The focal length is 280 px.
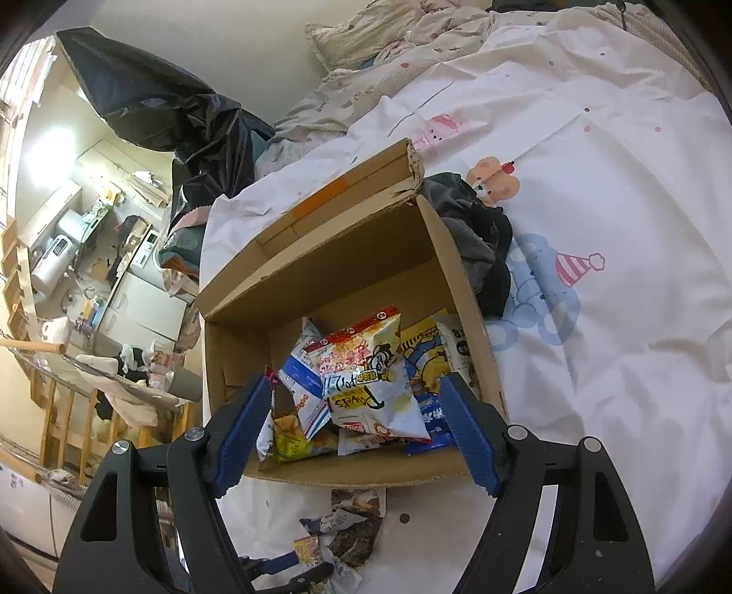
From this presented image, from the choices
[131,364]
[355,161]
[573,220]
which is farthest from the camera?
[131,364]

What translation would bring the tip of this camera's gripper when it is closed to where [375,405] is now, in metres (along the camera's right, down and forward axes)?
(0.014, 0.039, 0.073)

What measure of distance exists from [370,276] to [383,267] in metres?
0.019

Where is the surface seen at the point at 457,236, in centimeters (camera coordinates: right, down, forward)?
(9.9, -6.5, 25.3)

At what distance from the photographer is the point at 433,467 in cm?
16.0

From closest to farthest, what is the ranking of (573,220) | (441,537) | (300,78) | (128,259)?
(441,537) → (573,220) → (300,78) → (128,259)

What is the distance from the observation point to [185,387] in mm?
1483

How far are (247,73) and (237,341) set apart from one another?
152.4 cm

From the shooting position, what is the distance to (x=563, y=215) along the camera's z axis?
0.219 meters

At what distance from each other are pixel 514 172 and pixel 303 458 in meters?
0.415

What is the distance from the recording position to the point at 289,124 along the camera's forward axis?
995mm

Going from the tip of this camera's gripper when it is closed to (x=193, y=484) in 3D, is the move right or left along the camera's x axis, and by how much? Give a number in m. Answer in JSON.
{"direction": "left", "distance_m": 0.042}

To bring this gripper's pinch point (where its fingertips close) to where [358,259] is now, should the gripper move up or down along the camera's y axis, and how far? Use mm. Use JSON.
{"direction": "up", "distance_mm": 76}

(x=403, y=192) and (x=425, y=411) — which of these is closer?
(x=403, y=192)

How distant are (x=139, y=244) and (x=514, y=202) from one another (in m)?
3.138

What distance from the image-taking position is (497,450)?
66mm

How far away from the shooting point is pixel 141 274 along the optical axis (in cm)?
216.0

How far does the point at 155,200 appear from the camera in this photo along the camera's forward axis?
93.86 inches

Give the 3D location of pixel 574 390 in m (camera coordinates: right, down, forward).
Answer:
(0.173, 0.068, 0.164)

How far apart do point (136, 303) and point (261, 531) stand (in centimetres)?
260.9

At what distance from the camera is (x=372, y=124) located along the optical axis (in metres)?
0.631

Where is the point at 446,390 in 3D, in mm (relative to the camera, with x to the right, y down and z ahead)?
(37, 35, 105)

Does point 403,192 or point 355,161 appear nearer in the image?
point 403,192

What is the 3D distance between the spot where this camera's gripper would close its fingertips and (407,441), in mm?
124

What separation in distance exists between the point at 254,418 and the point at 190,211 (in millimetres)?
651

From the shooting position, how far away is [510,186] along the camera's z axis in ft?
0.927

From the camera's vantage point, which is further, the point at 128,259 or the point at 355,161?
the point at 128,259
